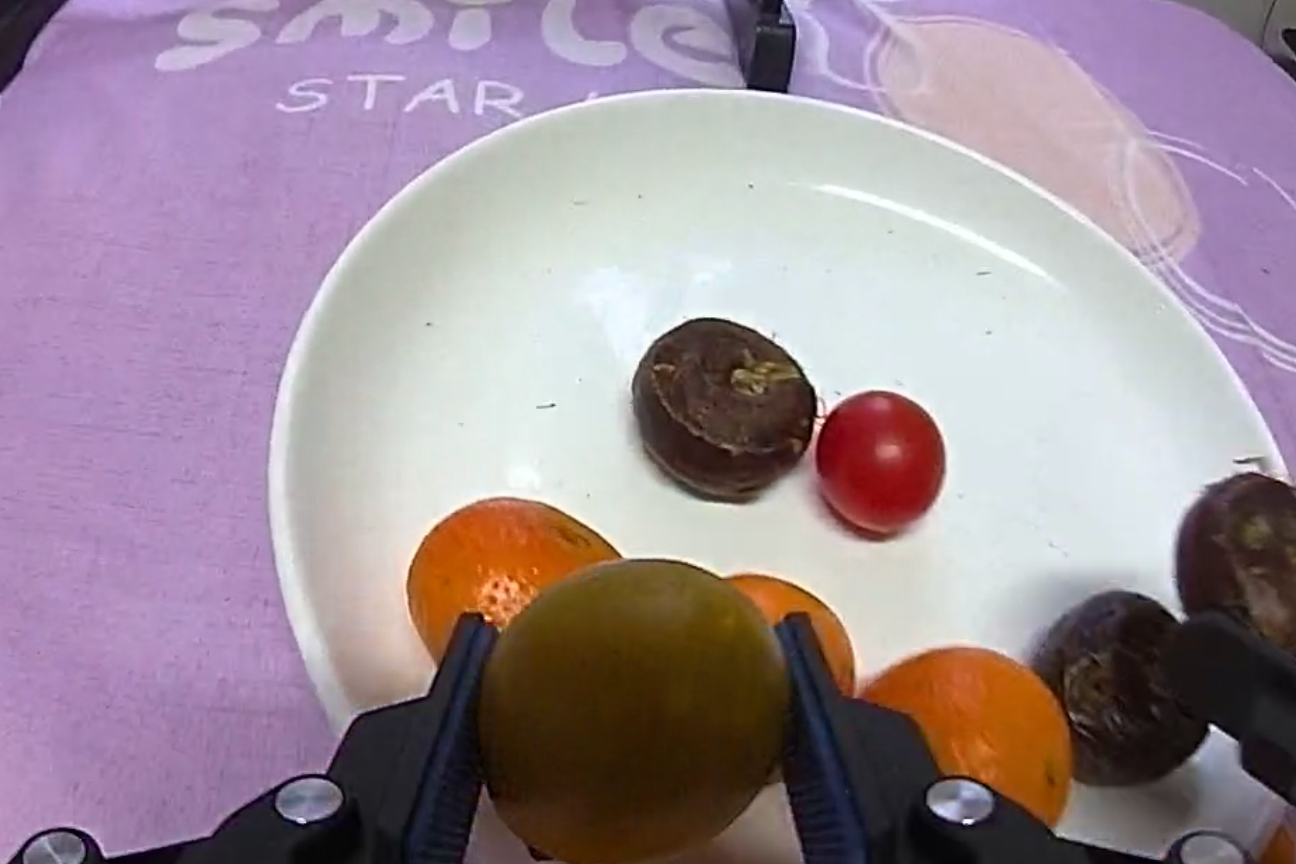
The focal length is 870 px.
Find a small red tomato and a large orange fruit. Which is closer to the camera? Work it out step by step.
Small red tomato: at (881, 455), depth ≈ 18.1 cm
Large orange fruit: at (990, 721), depth ≈ 12.9 cm
Compare the depths: 12.9 < 18.1
Closer: large orange fruit
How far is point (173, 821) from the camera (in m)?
0.139
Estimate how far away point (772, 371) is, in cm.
19.3
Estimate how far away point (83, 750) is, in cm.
14.2
